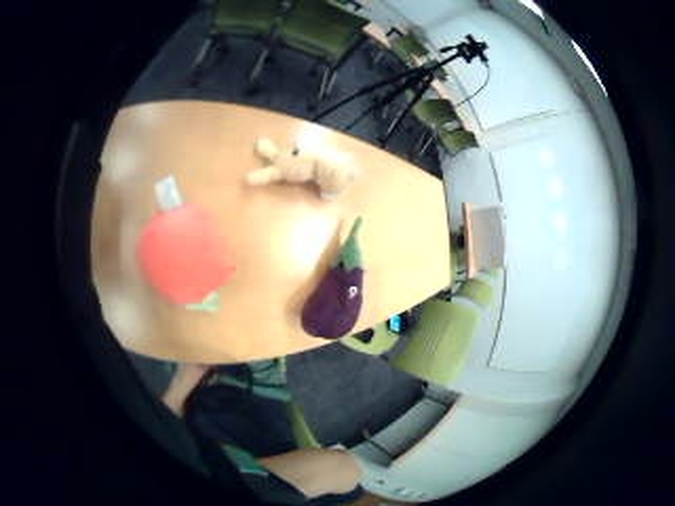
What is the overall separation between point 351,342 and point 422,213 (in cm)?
64.3

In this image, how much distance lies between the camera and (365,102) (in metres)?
1.39

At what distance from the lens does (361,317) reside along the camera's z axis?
328mm

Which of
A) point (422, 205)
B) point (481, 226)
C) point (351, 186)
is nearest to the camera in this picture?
point (351, 186)

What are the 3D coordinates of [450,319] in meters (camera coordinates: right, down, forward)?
(0.629, 0.445, 0.760)

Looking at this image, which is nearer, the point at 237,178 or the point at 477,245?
the point at 237,178

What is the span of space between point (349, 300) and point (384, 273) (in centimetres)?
19.5

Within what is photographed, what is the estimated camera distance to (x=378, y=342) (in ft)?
2.61

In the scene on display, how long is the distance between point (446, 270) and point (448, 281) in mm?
60

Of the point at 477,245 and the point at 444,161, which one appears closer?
the point at 477,245

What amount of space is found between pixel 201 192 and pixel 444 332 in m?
1.13

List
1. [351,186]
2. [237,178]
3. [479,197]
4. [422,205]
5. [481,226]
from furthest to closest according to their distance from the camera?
[479,197]
[481,226]
[422,205]
[351,186]
[237,178]

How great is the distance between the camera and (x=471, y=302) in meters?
1.04

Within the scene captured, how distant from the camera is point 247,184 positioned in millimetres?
215

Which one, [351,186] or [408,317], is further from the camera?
[408,317]

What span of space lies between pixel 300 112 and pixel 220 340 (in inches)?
55.63

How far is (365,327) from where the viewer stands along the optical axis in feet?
1.10

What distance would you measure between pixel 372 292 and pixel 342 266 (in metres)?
0.15

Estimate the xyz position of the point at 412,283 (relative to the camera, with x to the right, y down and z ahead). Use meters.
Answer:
(0.207, 0.120, 0.443)

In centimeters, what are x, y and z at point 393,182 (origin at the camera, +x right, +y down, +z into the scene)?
(14.0, -16.8, 41.0)

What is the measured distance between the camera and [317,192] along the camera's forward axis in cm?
28.3

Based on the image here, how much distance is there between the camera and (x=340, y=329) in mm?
201

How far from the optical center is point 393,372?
1627 millimetres
